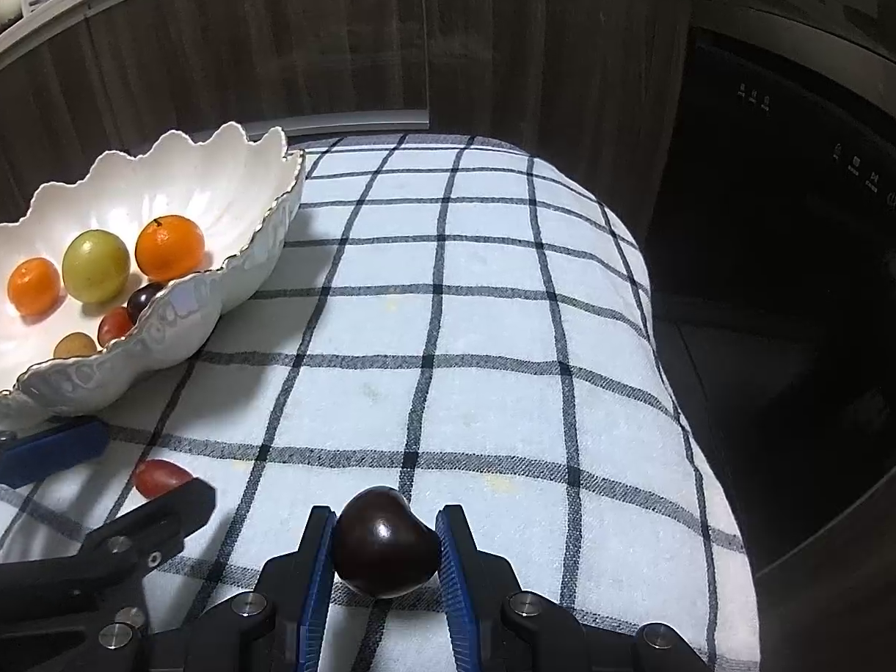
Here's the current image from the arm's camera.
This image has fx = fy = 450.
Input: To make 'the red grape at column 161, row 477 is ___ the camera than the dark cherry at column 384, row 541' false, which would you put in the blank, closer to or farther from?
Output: closer to
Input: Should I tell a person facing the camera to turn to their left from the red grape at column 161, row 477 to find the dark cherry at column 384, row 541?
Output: yes
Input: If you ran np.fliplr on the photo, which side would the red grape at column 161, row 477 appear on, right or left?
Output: right
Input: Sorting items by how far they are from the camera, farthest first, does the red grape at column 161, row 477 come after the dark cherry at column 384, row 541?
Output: no
